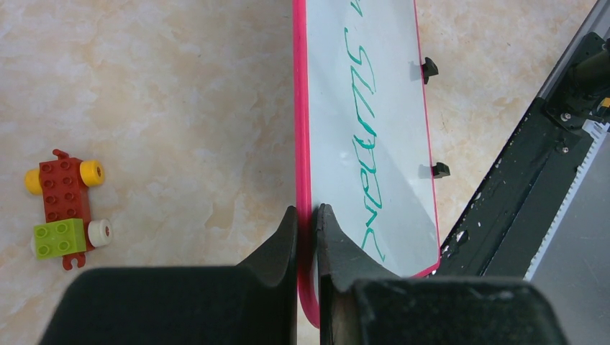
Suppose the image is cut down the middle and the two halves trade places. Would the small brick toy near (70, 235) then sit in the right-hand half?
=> yes
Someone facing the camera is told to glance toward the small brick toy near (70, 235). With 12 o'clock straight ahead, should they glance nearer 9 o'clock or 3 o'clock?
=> 3 o'clock
